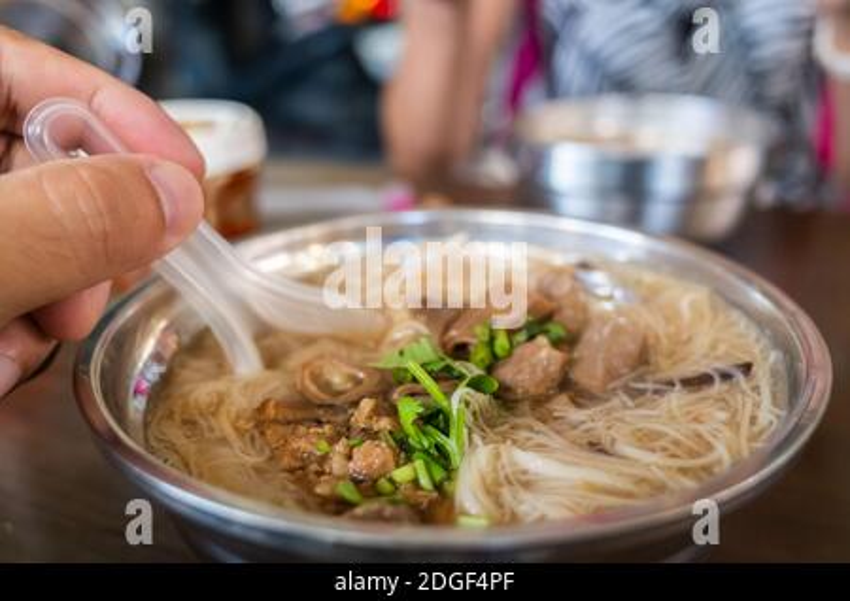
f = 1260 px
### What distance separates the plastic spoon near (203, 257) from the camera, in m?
0.290 m or so.

